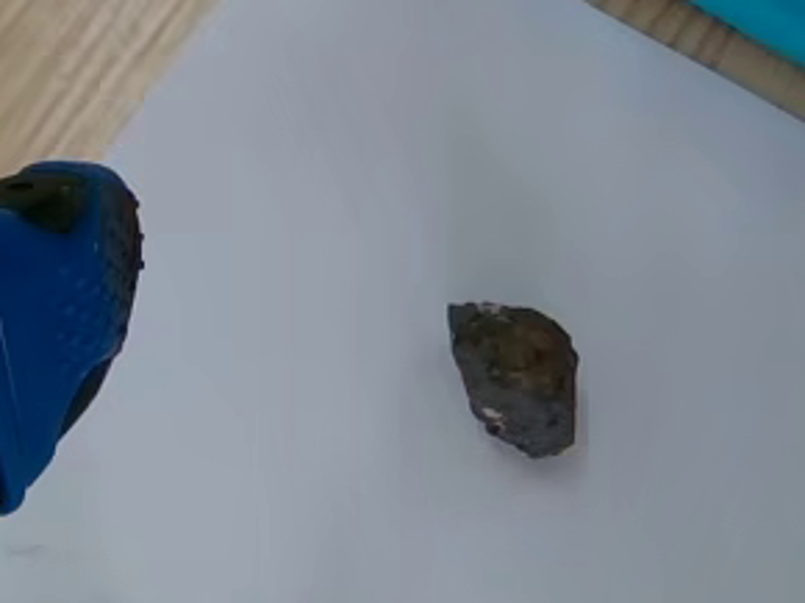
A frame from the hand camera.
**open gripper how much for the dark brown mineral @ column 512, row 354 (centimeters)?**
Maybe 1.8cm.

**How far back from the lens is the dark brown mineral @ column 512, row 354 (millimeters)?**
I'd estimate 173mm.

